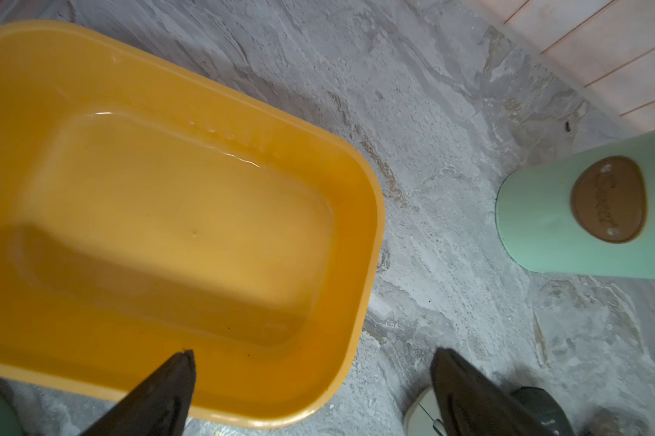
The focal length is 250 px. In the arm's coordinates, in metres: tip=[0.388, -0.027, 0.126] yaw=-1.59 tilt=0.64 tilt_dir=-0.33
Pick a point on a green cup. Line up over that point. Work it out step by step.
Green cup: at (543, 227)
Going straight down, the gripper lands at: (282, 302)
Error right in the image ~ 0.205 m
Error up in the image ~ 0.057 m
Image right, in the arm's axes = (cos(yaw), sin(yaw)) = (cos(-1.59), sin(-1.59)) = (-0.019, -1.000)
Image up, in the arm's axes = (-sin(yaw), cos(yaw)) = (1.000, -0.019)
Move = error right * image right + error up * image up = 0.205 * (-0.019, -1.000) + 0.057 * (1.000, -0.019) = (0.053, -0.206) m
New position = tip + move = (0.388, -0.027) + (0.053, -0.206) = (0.441, -0.233) m
Length of the move = sqrt(0.053**2 + (-0.206)**2) = 0.213 m
Lined up before moving (within 0.02 m)? 0.213 >= 0.02, so no
